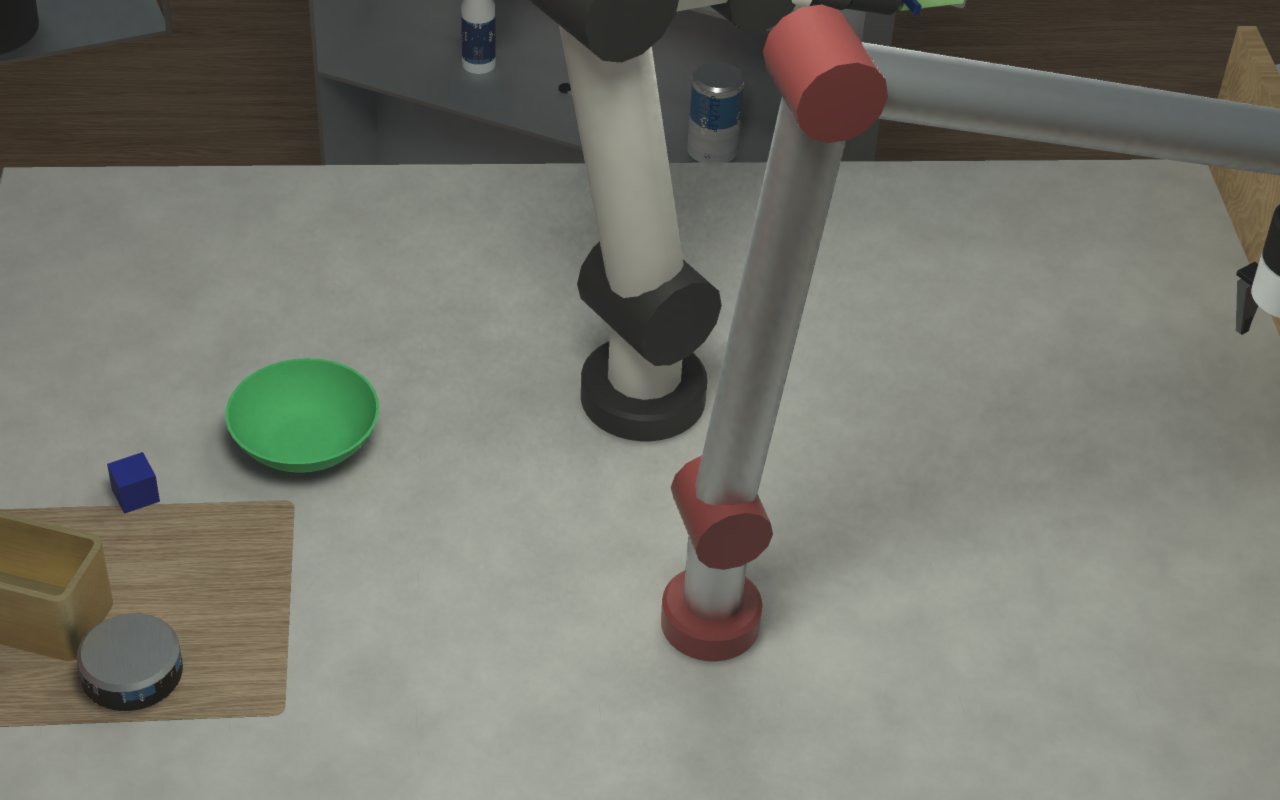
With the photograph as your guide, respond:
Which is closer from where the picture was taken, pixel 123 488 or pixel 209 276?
pixel 123 488

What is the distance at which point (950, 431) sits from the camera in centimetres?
207.3

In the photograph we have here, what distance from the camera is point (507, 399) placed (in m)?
2.080

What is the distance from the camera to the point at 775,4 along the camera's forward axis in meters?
1.932

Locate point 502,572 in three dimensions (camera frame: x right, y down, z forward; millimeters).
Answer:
(-124, 155, 1917)

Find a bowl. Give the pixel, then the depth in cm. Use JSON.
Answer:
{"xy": [302, 414], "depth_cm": 204.7}

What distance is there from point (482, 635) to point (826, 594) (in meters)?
0.311

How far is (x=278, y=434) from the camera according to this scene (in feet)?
6.648

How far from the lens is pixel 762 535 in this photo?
1.760 m

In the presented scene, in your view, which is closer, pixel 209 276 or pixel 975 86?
pixel 975 86

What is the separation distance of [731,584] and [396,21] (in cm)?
140.9

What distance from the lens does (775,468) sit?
202.6 centimetres

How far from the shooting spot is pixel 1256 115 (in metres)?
1.629

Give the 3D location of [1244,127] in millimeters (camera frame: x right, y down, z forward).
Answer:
(460, -207, 1619)

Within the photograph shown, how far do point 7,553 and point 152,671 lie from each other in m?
0.198

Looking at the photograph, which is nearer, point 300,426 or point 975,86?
point 975,86

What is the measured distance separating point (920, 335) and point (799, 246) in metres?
0.635

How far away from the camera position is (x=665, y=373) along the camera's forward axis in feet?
6.632
